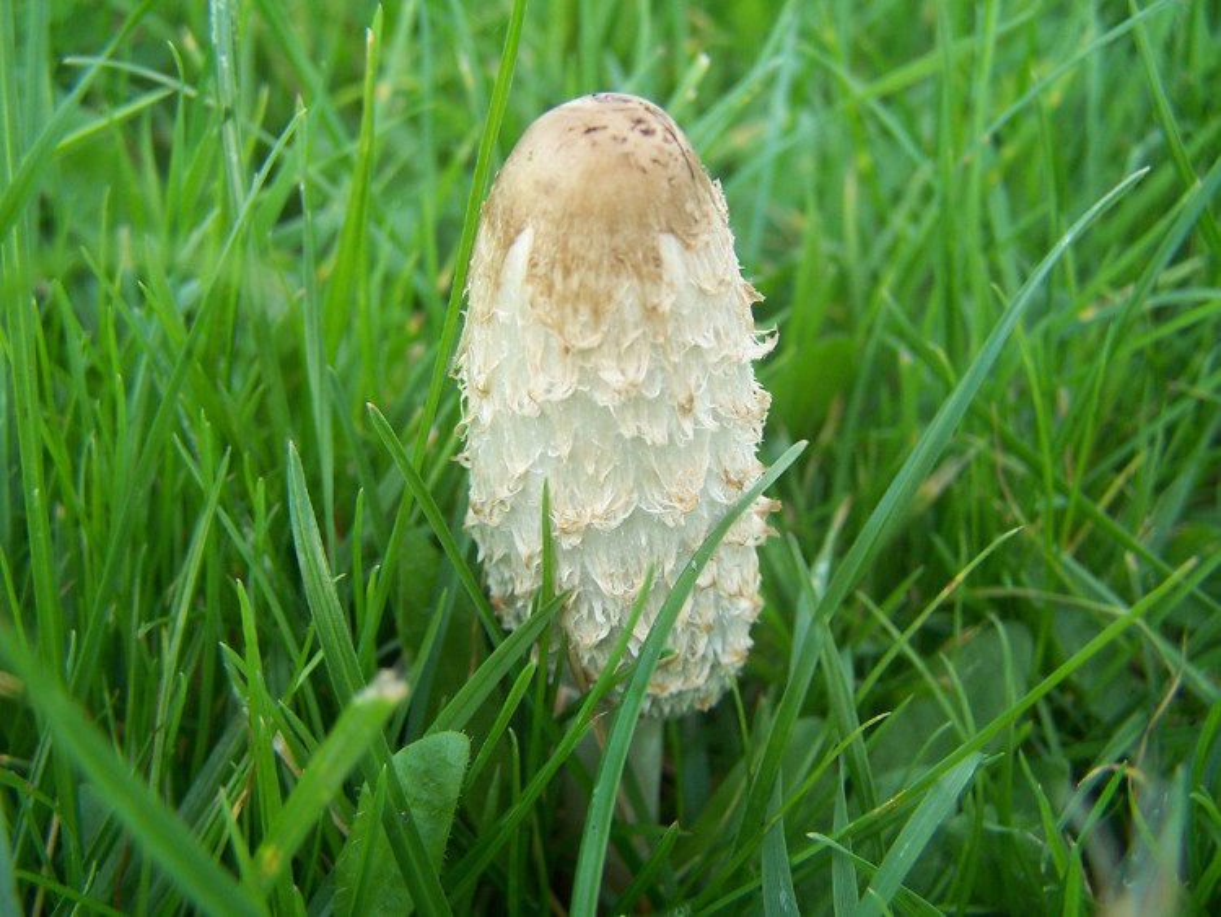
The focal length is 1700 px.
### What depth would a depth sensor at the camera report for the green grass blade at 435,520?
25.7 cm.

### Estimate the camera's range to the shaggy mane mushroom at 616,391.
23.5 cm.

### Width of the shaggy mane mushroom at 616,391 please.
4.1 cm.

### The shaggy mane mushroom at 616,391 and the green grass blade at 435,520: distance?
3.9 cm.

